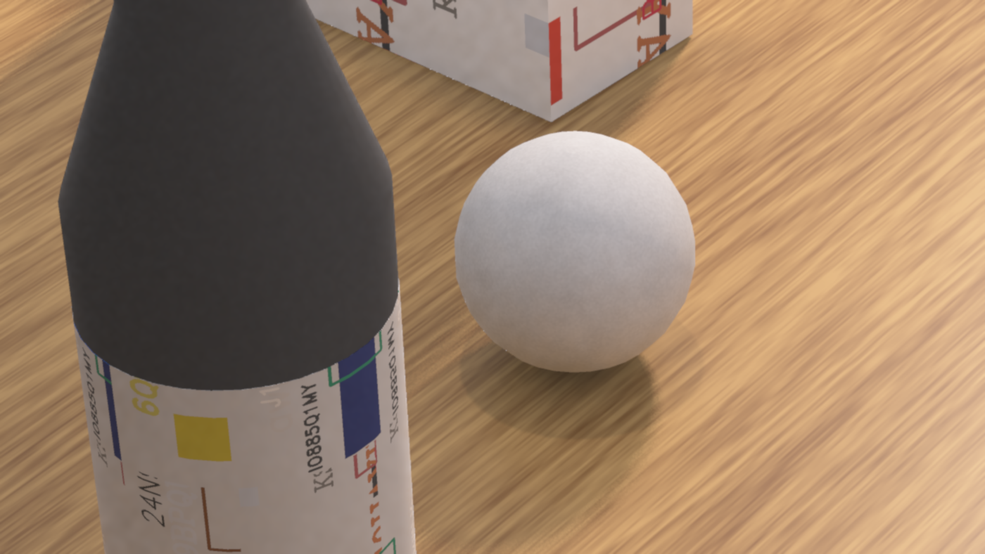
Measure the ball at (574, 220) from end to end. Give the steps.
Actual span ≈ 5.6 cm
Opposite edges: (574, 131), (574, 372)
Apparent span = 372 - 131 = 241 px
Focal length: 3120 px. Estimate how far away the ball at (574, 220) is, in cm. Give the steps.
Distance = focal length × actual span / apparent span = 3120 × 5.6 / 241 = 72.5 cm
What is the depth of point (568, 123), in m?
0.837
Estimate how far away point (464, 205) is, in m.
0.733
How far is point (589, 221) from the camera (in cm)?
70.8
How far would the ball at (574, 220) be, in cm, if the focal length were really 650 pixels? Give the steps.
Distance = focal length × actual span / apparent span = 650 × 5.6 / 241 = 15.1 cm
